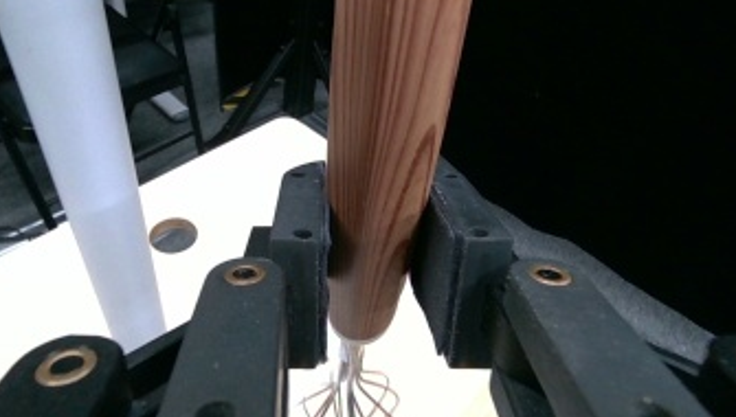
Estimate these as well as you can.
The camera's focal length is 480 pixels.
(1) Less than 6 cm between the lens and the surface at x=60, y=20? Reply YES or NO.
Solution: NO
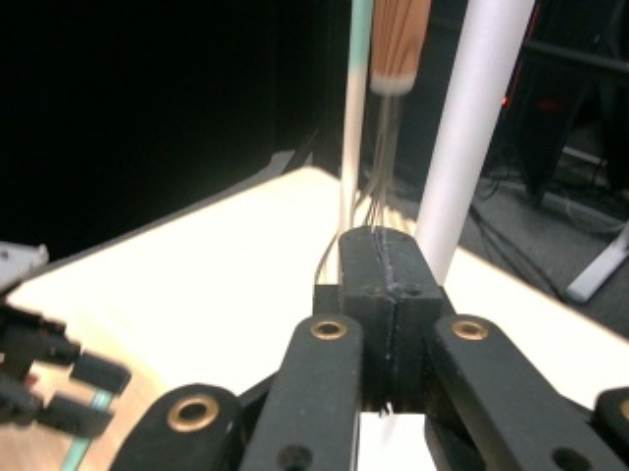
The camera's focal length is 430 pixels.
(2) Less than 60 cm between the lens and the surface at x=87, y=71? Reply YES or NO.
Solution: NO
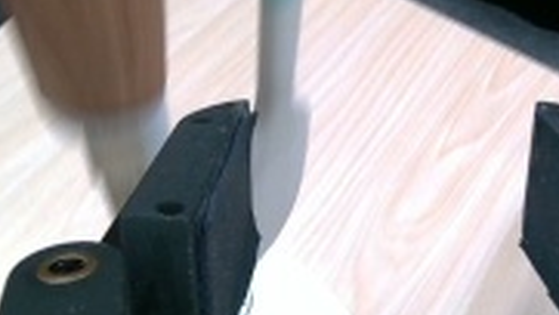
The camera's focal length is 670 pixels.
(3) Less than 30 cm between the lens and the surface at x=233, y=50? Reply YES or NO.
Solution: NO
